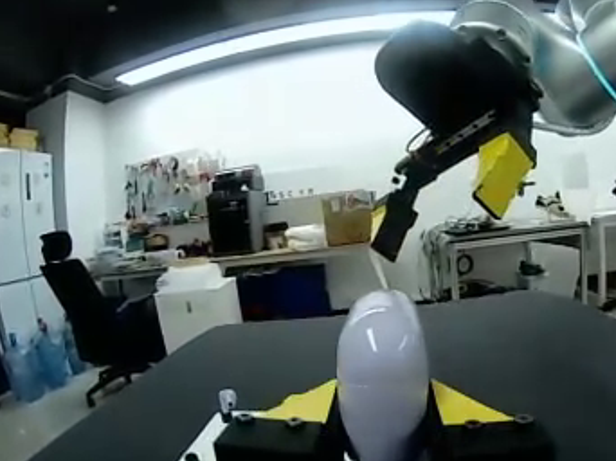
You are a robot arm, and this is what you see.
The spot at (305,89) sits 3.2 m from the camera.
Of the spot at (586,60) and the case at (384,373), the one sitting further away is the spot at (586,60).
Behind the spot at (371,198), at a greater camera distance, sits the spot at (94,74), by 0.7 m.
